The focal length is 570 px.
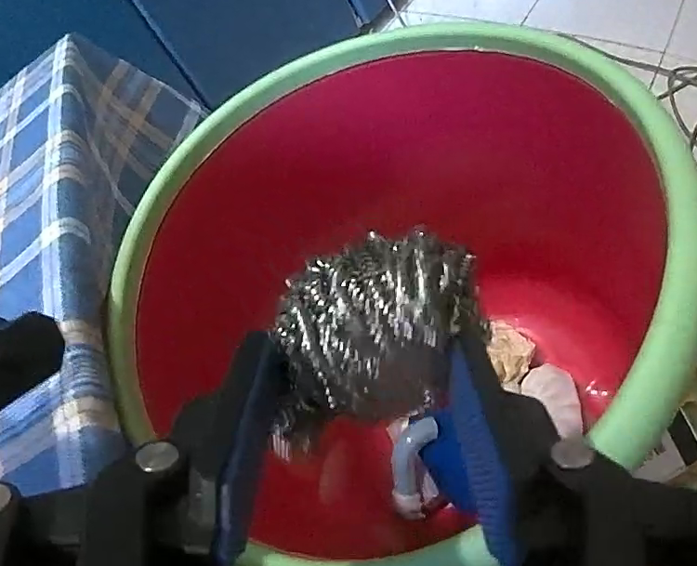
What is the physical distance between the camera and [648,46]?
854 mm

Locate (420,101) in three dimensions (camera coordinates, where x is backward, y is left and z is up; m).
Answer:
(-0.279, -0.037, 0.092)

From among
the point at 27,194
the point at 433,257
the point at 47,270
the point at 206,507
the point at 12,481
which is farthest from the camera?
the point at 27,194

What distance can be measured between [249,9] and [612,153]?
864 mm

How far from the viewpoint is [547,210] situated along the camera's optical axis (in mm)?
307

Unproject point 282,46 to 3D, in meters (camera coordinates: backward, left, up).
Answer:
(-1.002, 0.125, 0.440)

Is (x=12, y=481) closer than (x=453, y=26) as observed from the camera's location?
Yes

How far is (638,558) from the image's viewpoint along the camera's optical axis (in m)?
0.059

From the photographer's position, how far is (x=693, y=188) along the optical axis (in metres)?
0.145

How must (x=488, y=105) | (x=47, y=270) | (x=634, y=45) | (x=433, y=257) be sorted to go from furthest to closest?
(x=634, y=45), (x=488, y=105), (x=47, y=270), (x=433, y=257)

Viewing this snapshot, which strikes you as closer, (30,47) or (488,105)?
(488,105)

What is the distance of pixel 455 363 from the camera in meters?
0.116

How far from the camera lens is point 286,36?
3.268 feet

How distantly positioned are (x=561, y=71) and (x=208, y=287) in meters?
0.204

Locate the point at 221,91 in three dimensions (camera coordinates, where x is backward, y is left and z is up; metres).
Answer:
(-0.942, 0.225, 0.331)

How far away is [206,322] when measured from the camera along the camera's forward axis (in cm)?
29.6

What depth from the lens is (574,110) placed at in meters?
0.223

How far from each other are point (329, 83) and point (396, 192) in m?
0.081

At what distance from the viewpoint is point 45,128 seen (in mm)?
323

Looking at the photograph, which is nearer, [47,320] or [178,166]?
[47,320]

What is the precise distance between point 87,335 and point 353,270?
0.136m

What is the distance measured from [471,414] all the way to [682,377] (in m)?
0.067
